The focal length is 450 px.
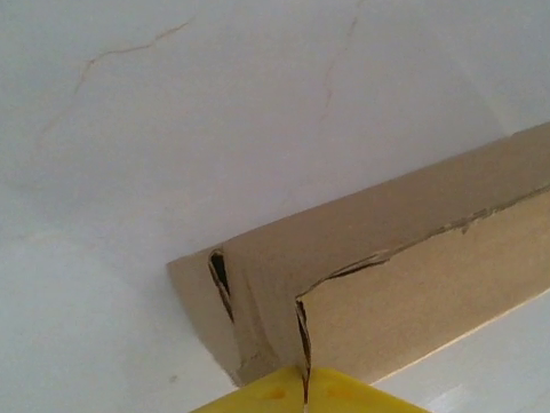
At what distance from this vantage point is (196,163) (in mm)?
293

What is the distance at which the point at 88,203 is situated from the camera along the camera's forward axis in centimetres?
27.3

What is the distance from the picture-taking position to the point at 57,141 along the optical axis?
277mm

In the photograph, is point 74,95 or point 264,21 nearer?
point 74,95

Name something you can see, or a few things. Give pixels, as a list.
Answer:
- paper box [437, 260]

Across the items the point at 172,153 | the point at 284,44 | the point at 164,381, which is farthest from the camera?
the point at 284,44

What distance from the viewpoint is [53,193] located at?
0.885ft

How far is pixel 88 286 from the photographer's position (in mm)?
263

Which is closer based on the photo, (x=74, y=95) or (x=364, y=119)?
(x=74, y=95)

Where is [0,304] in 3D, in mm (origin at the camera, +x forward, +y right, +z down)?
(251, -150, 54)

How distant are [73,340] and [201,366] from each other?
2.88 inches

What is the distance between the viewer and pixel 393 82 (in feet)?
1.114

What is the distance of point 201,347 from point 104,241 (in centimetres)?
8.5

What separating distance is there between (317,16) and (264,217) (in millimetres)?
158

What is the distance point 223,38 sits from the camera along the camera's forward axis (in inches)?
12.43

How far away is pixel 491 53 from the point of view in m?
0.368

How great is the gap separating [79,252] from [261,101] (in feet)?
0.494

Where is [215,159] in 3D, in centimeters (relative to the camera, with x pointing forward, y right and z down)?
(29.6, -3.8, -3.0)
